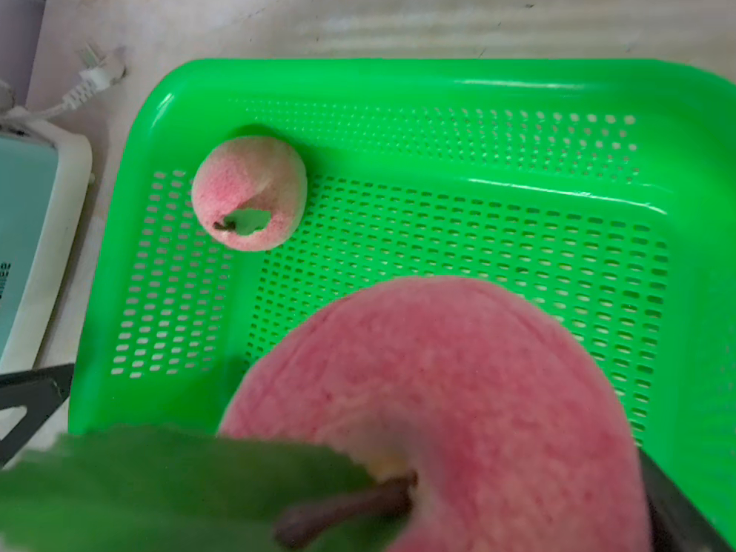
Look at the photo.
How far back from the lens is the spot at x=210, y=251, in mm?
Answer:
385
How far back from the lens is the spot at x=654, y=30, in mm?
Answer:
246
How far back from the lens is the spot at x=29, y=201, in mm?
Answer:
499
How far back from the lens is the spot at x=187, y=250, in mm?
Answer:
373
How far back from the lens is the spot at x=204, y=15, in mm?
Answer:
466
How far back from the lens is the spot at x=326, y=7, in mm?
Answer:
383
